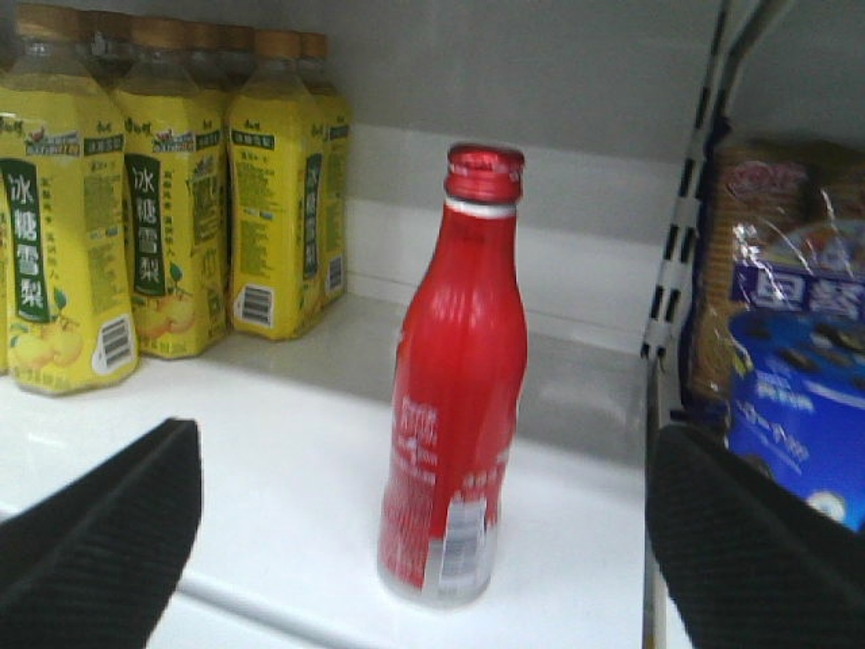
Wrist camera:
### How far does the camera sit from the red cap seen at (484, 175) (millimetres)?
232

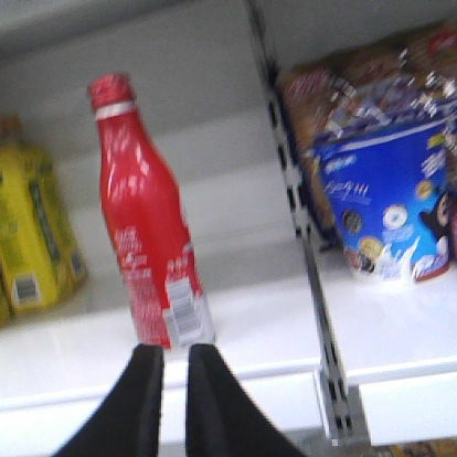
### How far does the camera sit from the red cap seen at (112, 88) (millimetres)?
330

